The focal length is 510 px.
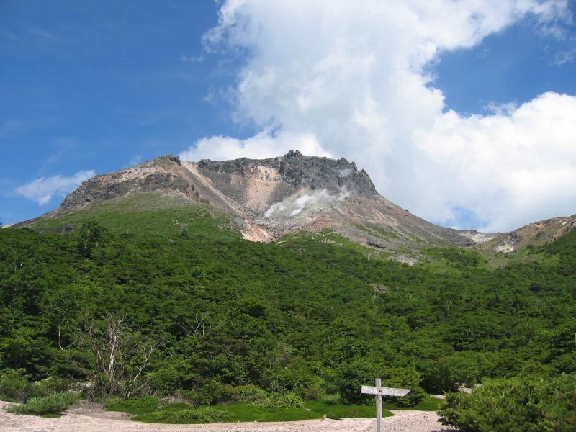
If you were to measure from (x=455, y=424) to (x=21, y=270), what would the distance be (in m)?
52.2

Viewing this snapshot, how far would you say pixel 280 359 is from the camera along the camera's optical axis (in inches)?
2125

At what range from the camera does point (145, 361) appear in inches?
1818

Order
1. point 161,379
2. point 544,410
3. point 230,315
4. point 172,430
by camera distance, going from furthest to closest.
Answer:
1. point 230,315
2. point 161,379
3. point 172,430
4. point 544,410

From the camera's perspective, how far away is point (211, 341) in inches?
1944

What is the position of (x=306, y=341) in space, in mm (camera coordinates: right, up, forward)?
(2331, -15954, 64250)

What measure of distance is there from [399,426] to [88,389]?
24938 mm

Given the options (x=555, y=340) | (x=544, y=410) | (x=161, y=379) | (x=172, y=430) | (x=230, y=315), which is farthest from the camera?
(x=230, y=315)

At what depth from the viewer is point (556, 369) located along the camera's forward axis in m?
46.7

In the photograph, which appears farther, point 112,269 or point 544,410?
point 112,269

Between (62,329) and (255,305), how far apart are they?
27.1 metres

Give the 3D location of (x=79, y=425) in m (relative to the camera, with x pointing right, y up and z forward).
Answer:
(-12.05, -12.13, 29.25)

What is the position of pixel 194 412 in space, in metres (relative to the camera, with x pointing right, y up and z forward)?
(-6.46, -13.50, 34.81)

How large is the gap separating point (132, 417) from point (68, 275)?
39.4m

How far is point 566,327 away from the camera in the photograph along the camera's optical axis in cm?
5616

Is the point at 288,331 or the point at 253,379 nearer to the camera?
the point at 253,379

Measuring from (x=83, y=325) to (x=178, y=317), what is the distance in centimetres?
1250

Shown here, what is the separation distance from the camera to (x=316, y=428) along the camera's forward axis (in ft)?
104

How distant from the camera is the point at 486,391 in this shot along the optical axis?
28.4m

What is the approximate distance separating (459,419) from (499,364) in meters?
29.0

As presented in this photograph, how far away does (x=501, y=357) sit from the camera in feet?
181

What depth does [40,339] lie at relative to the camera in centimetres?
4756

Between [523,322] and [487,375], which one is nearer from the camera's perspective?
[487,375]
